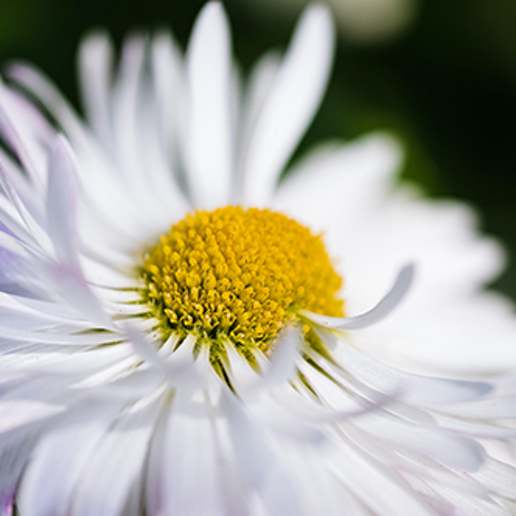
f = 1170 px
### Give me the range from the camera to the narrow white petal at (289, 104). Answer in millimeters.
71 mm

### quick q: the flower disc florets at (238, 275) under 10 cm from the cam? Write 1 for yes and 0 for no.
1

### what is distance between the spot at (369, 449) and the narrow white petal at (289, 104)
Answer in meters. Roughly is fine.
0.03 m

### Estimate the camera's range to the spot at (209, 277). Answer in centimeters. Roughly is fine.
6 cm

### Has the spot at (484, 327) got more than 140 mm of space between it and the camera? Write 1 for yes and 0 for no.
0

